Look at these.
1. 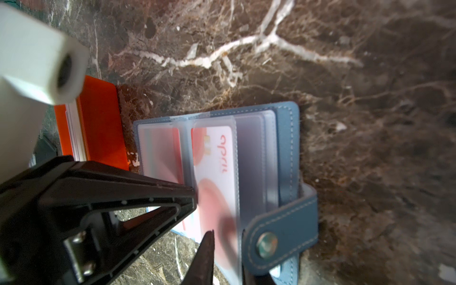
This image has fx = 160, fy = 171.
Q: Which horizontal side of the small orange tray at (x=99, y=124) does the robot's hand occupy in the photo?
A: right
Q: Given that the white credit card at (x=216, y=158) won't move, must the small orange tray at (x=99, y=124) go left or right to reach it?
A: right
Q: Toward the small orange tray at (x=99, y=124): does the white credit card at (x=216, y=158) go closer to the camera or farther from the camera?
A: farther
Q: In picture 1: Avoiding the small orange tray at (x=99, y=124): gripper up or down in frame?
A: down
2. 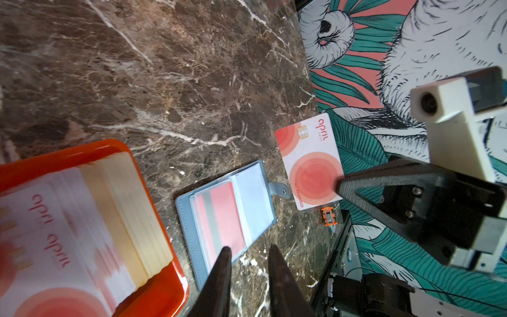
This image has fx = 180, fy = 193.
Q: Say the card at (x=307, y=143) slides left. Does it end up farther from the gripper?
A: no
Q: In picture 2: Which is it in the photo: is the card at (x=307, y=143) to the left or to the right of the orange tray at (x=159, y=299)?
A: right
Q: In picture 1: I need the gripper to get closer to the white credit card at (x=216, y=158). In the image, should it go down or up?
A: up
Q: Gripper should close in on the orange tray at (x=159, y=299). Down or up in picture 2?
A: down
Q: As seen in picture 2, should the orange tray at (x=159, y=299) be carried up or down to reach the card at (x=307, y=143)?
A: up
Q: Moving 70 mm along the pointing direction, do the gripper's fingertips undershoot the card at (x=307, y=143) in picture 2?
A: yes
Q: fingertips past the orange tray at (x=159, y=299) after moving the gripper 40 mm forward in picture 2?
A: yes
